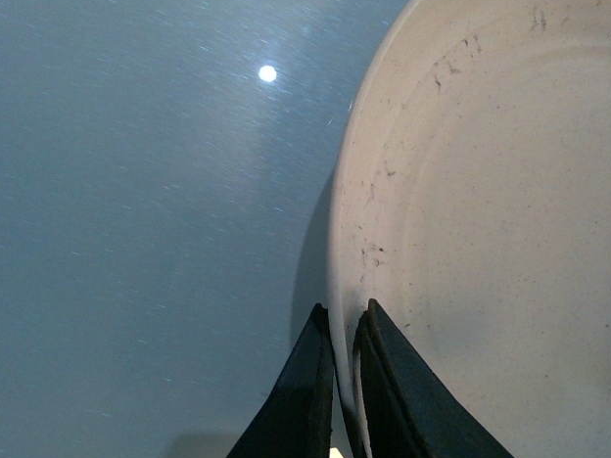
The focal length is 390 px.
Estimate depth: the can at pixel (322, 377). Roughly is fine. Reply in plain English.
I don't see the can anywhere in the frame.
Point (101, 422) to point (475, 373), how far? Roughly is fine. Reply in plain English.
I get 112 mm.
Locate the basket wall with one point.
The camera can't see the basket wall from here.
